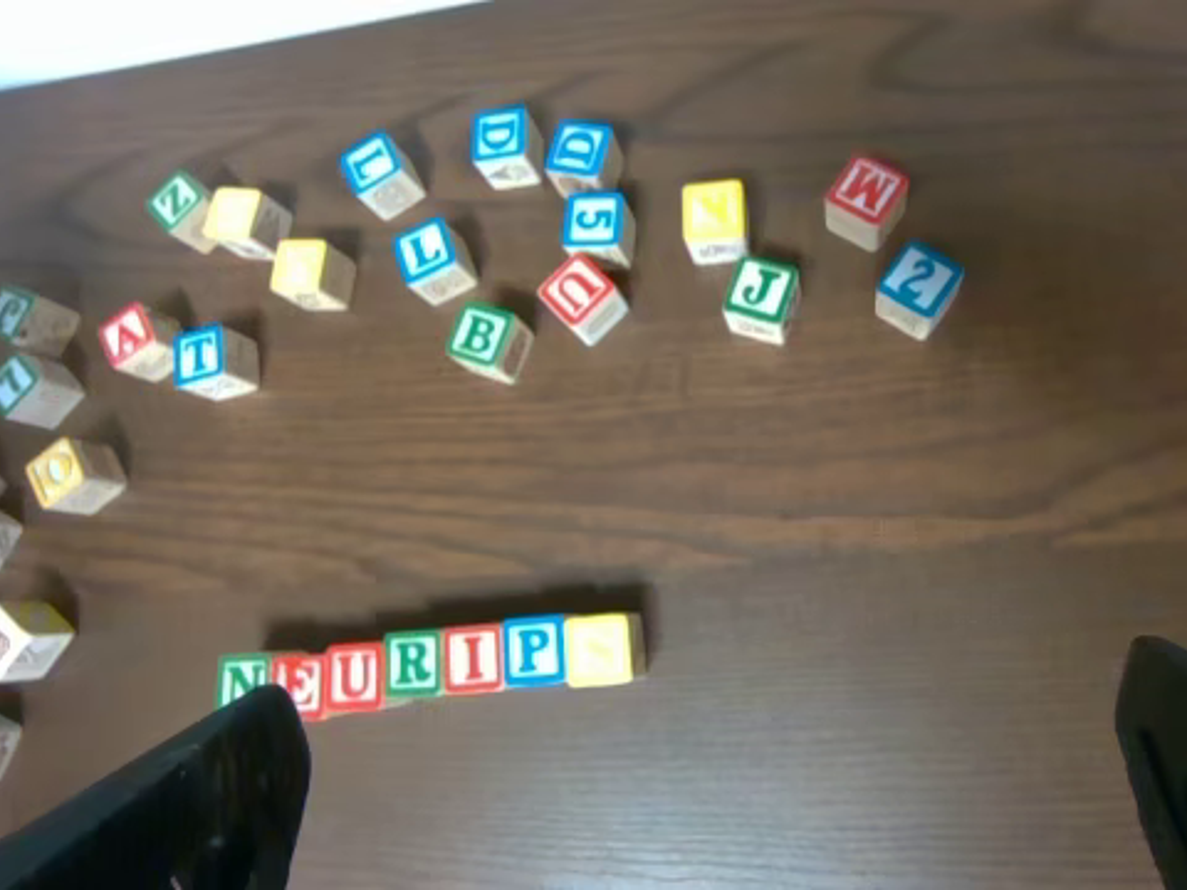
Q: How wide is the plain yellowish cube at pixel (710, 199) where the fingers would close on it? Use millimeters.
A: 31
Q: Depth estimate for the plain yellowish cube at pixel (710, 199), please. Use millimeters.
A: 399
